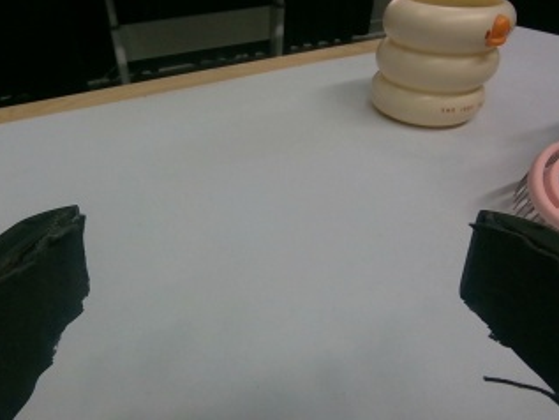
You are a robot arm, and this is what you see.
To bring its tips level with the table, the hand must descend 9.0 cm.
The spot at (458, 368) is 0.0 cm above the table.
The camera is 16.8 cm above the table.
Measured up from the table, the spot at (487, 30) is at 8.6 cm.
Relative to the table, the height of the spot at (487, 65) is 5.6 cm.
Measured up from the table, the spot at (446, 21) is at 9.1 cm.
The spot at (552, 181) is 2.9 cm above the table.
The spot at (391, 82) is 3.3 cm above the table.
